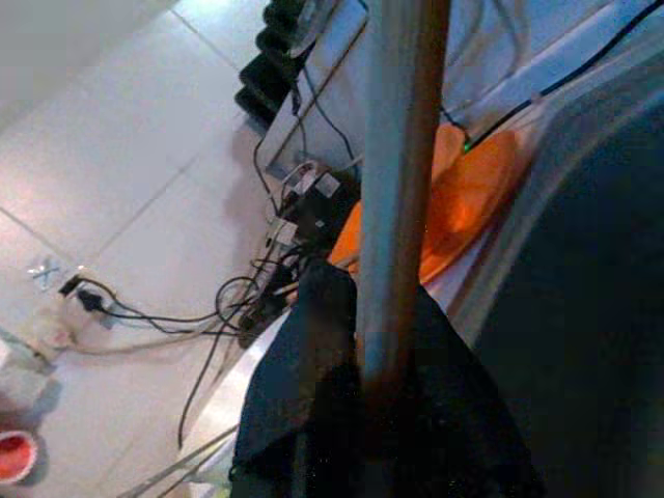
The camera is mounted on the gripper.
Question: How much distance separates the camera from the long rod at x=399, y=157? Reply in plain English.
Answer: From the viewpoint of this photo, the long rod at x=399, y=157 is 56 mm away.

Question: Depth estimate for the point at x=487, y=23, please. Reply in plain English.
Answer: The distance from the camera to the point at x=487, y=23 is 401 mm.

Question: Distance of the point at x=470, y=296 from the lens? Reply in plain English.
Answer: The depth of the point at x=470, y=296 is 294 mm.

